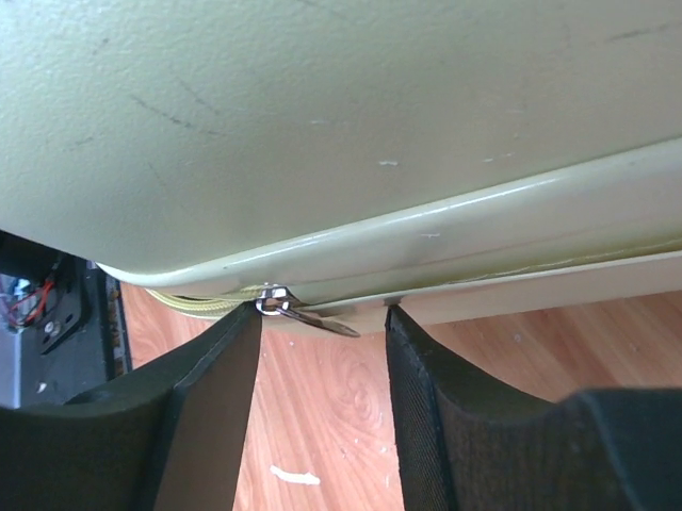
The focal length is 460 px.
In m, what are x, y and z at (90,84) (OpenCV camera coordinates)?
(-0.046, -0.032, 0.084)

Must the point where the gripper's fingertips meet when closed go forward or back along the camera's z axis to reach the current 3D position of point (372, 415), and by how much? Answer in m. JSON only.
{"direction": "forward", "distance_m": 0.087}

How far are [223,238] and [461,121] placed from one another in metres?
0.070

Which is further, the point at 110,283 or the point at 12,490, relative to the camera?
the point at 110,283

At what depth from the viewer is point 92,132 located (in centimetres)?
9.2

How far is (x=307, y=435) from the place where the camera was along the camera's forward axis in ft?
0.828

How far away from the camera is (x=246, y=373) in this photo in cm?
12.5

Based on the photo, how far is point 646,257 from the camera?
11.4 centimetres

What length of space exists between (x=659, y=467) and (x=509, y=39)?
6.1 centimetres

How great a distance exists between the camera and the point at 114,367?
36.9cm

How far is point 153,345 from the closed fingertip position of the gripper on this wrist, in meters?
0.245

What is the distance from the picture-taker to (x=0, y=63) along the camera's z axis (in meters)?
0.081

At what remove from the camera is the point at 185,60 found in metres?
0.078

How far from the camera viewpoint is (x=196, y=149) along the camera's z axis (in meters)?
0.095

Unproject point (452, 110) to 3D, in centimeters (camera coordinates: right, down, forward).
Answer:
(2.0, -2.6, 8.1)

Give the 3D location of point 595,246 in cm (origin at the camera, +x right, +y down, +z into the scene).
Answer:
(6.2, -0.2, 11.2)

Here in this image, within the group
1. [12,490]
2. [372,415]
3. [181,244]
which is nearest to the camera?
[12,490]

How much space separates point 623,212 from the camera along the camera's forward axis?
0.098m

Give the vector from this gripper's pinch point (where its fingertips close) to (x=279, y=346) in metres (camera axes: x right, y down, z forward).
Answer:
(-0.031, 0.037, 0.133)

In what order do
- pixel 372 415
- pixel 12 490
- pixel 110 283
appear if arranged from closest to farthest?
pixel 12 490
pixel 372 415
pixel 110 283

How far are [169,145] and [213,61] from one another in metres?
0.023

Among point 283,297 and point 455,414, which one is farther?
point 283,297

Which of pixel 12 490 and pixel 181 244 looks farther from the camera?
pixel 181 244

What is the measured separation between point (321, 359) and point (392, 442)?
62mm

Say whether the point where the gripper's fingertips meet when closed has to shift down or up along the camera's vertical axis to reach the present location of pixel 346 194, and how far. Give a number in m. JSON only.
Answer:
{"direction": "up", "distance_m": 0.032}

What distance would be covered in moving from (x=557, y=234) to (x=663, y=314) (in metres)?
0.113
